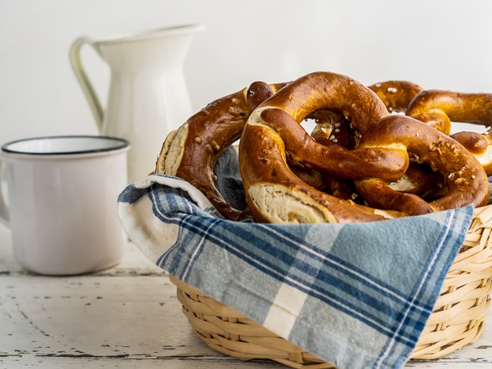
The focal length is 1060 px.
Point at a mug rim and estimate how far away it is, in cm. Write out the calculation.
Pixel: (110, 148)
Opposite edges: (1, 148), (129, 143)
Size in the image = √((129 − 1)² + (148 − 143)²) = 128 px
Real size ≈ 9.3 cm
Depth = focal length × real size / size in the image = 1060 × 9.3 / 128 = 77.0 cm
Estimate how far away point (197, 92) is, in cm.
103.5
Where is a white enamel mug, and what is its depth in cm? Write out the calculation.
Pixel: (61, 201)
Opposite edges: (30, 139), (94, 270)
Size in the image = √((94 − 30)² + (270 − 139)²) = 146 px
Real size ≈ 10.3 cm
Depth = focal length × real size / size in the image = 1060 × 10.3 / 146 = 74.8 cm
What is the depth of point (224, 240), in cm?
57.8
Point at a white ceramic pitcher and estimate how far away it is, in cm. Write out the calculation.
Pixel: (141, 90)
Opposite edges: (134, 181), (144, 33)
Size in the image = √((144 − 134)² + (181 − 33)²) = 148 px
Real size ≈ 11.6 cm
Depth = focal length × real size / size in the image = 1060 × 11.6 / 148 = 83.1 cm
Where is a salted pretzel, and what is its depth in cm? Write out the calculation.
Pixel: (349, 163)
Opposite edges: (241, 147), (480, 167)
Size in the image = √((480 − 241)² + (167 − 147)²) = 240 px
Real size ≈ 14.0 cm
Depth = focal length × real size / size in the image = 1060 × 14.0 / 240 = 61.8 cm
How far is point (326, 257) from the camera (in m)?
0.56
